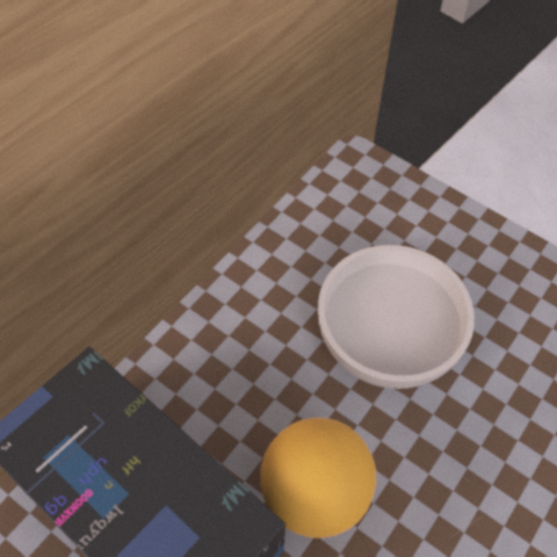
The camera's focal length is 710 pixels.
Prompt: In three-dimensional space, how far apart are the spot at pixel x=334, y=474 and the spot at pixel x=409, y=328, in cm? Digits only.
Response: 14.7

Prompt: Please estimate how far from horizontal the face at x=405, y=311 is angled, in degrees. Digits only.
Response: 0

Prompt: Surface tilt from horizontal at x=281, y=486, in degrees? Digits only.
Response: 48

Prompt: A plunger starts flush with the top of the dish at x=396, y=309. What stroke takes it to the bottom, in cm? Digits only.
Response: 1.5

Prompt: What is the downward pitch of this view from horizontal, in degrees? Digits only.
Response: 58

